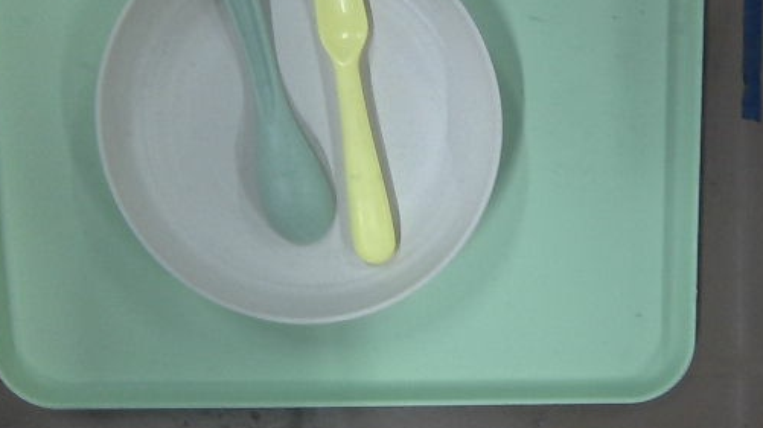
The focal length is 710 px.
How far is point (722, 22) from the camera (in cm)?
36.5
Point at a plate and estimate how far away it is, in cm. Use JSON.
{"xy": [171, 96], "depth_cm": 36.2}
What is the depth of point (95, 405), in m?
0.383
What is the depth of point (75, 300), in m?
0.380
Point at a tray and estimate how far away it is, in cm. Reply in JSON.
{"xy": [564, 305], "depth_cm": 38.2}
